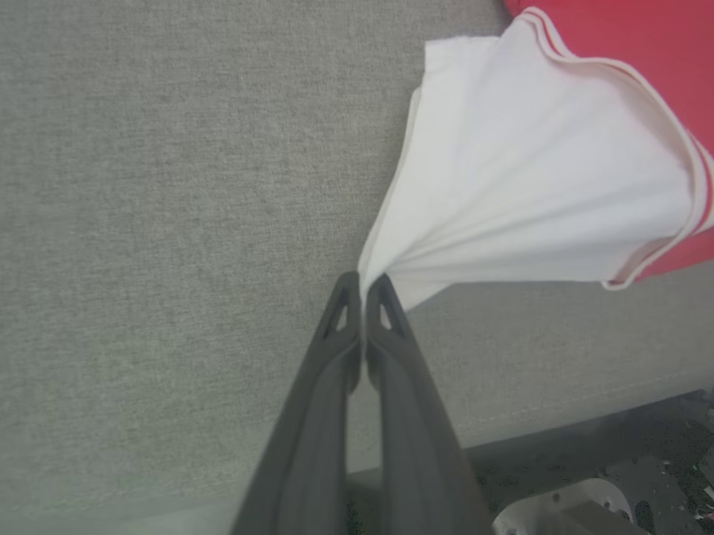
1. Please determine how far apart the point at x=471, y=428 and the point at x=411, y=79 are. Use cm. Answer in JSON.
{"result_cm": 18.5}
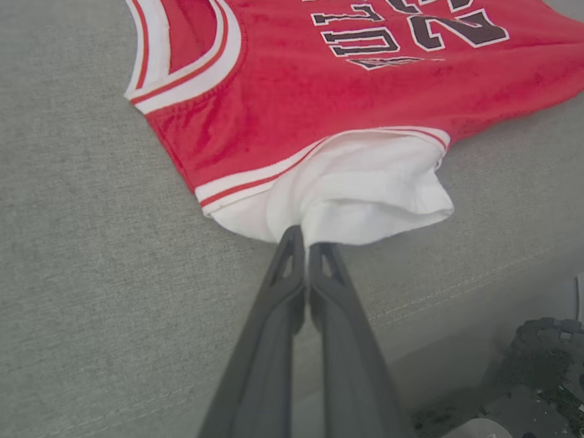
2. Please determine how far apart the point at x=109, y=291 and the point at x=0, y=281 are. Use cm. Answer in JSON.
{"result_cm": 5.3}
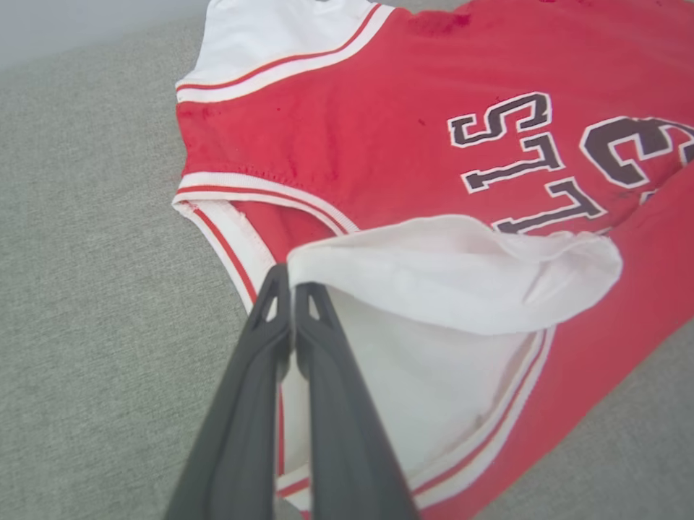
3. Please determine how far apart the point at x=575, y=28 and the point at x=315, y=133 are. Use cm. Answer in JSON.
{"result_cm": 22.3}
